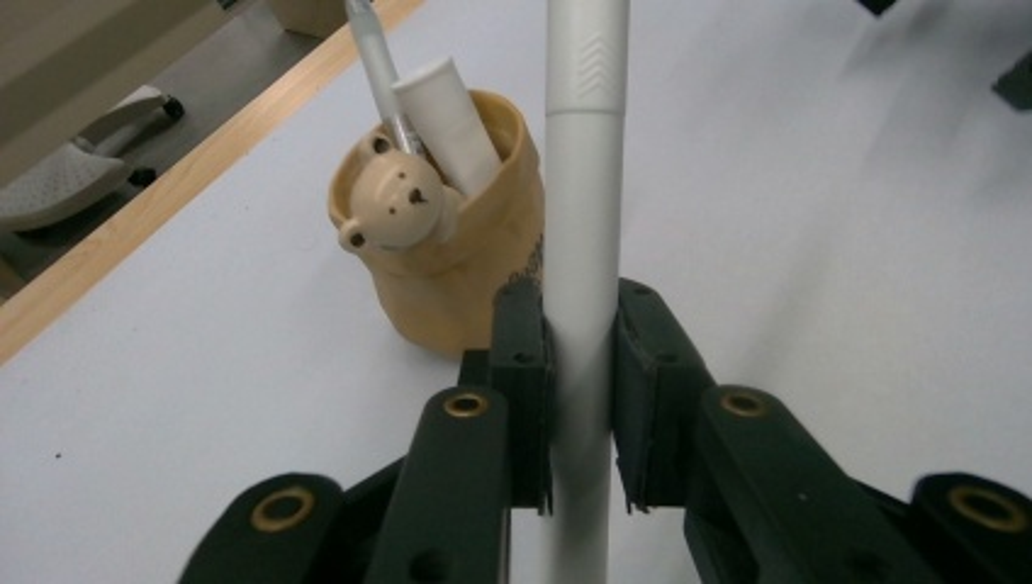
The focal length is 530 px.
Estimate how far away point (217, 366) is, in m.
0.261
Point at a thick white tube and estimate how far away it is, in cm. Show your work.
Location: (456, 125)
Edges: (425, 144), (479, 117)
Apparent size = sqrt((479 - 425)^2 + (144 - 117)^2) = 60 px
Physical size: about 2.2 cm
Depth = focal length * physical size / apparent size = 530 * 2.2 / 60 = 19.4 cm
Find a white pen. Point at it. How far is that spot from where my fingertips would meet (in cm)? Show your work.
Where the fingertips would meet: pixel (561, 327), depth: about 11.4 cm
White pen: pixel (580, 244), depth: about 8.8 cm
Forward = object depth - fingertip depth = 8.8 - 11.4 = -2.6 cm
Right of the fingertips: about 0.1 cm
Down from the fingertips: about -1.5 cm
Total distance = sqrt(forward^2 + right^2 + down^2) = sqrt((-2.6)^2 + 0.1^2 + (-1.5)^2) = 3.0 cm
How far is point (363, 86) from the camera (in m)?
0.376
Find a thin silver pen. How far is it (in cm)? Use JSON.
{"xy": [378, 64], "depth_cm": 19.4}
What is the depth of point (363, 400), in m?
0.230
